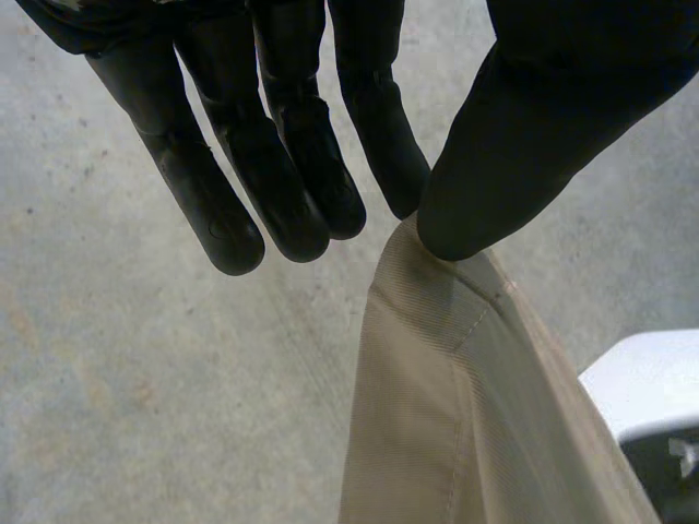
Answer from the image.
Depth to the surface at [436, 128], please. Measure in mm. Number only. 926
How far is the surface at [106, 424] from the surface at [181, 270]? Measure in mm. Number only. 256
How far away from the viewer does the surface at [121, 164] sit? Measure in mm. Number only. 717
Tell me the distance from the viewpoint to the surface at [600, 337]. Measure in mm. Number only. 941
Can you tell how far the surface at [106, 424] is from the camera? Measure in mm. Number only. 634
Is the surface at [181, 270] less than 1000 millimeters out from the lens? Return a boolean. True
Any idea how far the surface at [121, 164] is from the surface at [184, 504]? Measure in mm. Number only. 554
